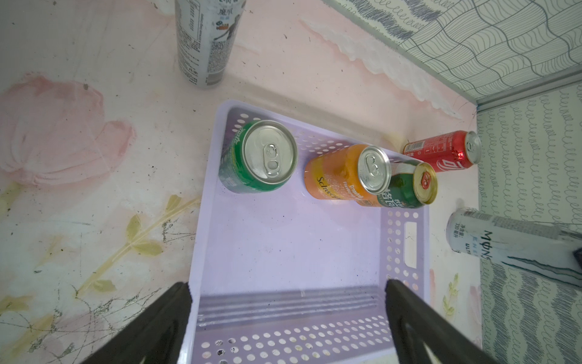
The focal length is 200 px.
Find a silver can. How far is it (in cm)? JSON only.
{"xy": [510, 241], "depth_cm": 39.5}
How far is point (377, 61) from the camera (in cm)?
43.9
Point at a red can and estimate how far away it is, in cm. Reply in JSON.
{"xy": [451, 150], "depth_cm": 35.3}
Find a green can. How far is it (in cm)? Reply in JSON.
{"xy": [259, 157], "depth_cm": 18.1}
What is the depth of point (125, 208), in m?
0.227
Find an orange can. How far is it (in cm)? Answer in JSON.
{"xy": [350, 173], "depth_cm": 23.4}
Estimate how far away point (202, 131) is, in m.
0.270
